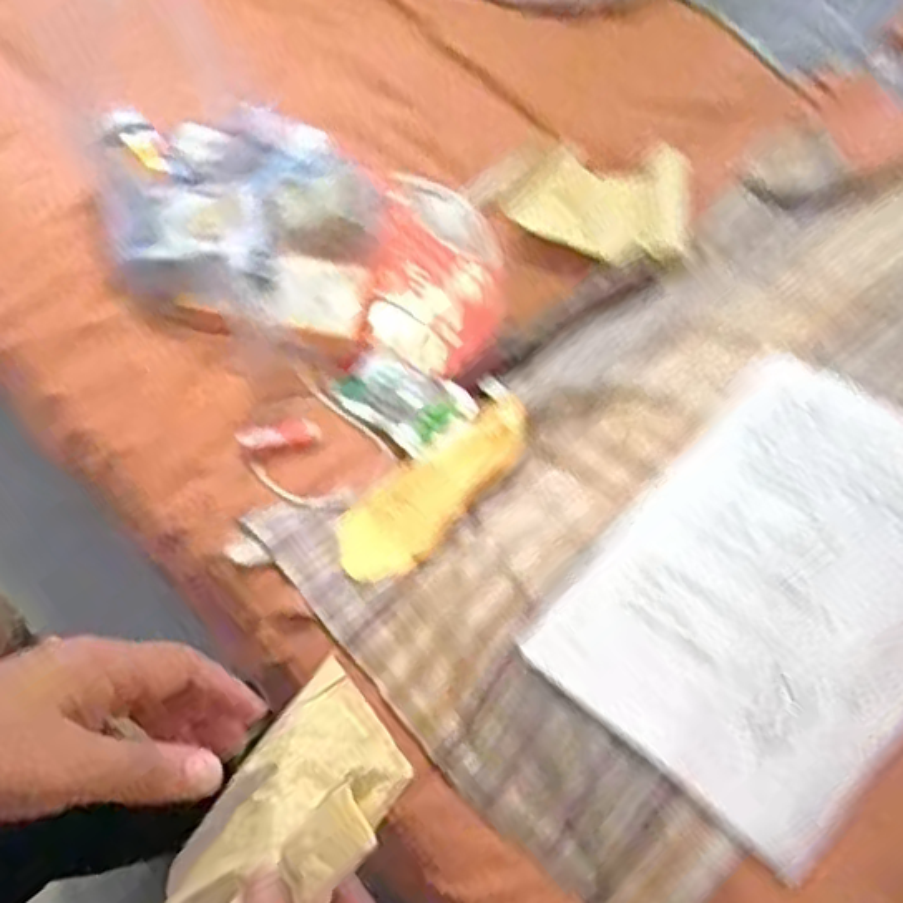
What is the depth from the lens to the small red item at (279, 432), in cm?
78.0
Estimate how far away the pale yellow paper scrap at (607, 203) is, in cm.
87.9
